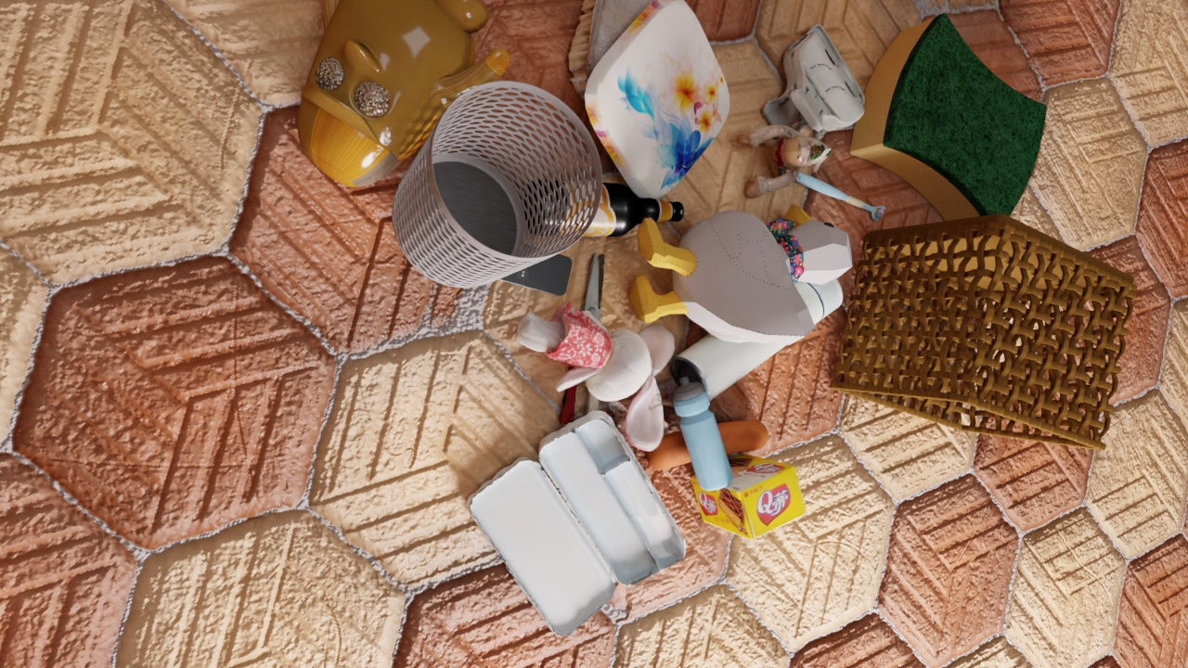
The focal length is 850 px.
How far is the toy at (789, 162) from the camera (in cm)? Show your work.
Edges: (740, 141), (823, 141)
Actual span across the line of sight ≈ 10.0 cm
Span in pixels = 823 - 740 = 83 px
Depth = focal length × actual span / span in pixels = 850 × 10.0 / 83 = 102.4 cm
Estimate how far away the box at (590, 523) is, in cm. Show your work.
Edges: (542, 439), (637, 582)
Actual span across the line of sight ≈ 19.0 cm
Span in pixels = √((637 - 542)² + (582 - 439)²) = 172 px
Depth = focal length × actual span / span in pixels = 850 × 19.0 / 172 = 93.9 cm
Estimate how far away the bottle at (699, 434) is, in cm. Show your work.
Edges: (684, 377), (719, 490)
Actual span across the line of sight ≈ 13.2 cm
Span in pixels = √((719 - 684)² + (490 - 377)²) = 118 px
Depth = focal length × actual span / span in pixels = 850 × 13.2 / 118 = 95.1 cm
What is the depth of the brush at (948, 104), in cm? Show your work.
Edges: (873, 71), (1029, 180)
Actual span across the line of sight ≈ 25.4 cm
Span in pixels = √((1029 - 873)² + (180 - 71)²) = 190 px
Depth = focal length × actual span / span in pixels = 850 × 25.4 / 190 = 113.6 cm
